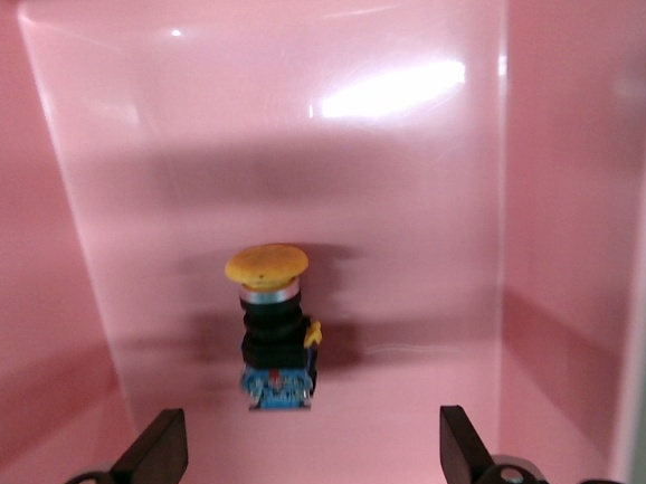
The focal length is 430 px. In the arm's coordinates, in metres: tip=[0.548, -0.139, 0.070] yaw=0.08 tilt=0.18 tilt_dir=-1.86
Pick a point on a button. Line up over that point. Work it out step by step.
Button: pixel (275, 328)
Spot straight below the gripper: (330, 331)
Gap right in the image ≈ -0.024 m
Gap up in the image ≈ 0.015 m
Image right, in the arm's axes = (cos(yaw), sin(yaw)) = (cos(0.08), sin(0.08)) = (0.997, 0.080)
Image up, in the arm's axes = (-sin(yaw), cos(yaw)) = (-0.080, 0.997)
Move = gap right * image right + gap up * image up = -0.024 * (0.997, 0.080) + 0.015 * (-0.080, 0.997) = (-0.025, 0.013) m
Goal = tip + move = (0.548, -0.139) + (-0.025, 0.013) = (0.523, -0.126) m
Distance to move = sqrt((-0.025)^2 + 0.013^2) = 0.028 m
Already lined up (within 0.02 m)? 0.028 >= 0.02, so no
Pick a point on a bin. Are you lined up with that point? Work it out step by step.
Bin: pixel (563, 215)
Spot straight below the gripper: (330, 331)
Gap right in the image ≈ 0.095 m
Gap up in the image ≈ 0.074 m
Image right, in the arm's axes = (cos(yaw), sin(yaw)) = (cos(0.08), sin(0.08)) = (0.997, 0.080)
Image up, in the arm's axes = (-sin(yaw), cos(yaw)) = (-0.080, 0.997)
Move = gap right * image right + gap up * image up = 0.095 * (0.997, 0.080) + 0.074 * (-0.080, 0.997) = (0.089, 0.081) m
Goal = tip + move = (0.548, -0.139) + (0.089, 0.081) = (0.637, -0.058) m
Distance to move = sqrt(0.089^2 + 0.081^2) = 0.120 m
Lined up (within 0.02 m)? 0.120 >= 0.02, so no
